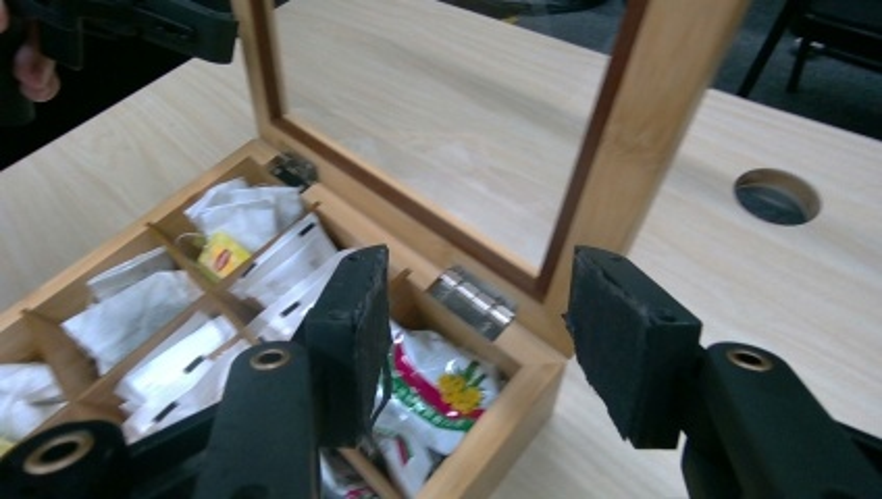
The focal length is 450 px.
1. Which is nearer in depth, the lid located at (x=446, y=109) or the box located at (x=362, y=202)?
the box
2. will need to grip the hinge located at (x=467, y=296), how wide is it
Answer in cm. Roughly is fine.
2 cm
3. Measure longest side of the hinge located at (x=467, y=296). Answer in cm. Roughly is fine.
4 cm
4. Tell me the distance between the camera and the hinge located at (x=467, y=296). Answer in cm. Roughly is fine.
20 cm
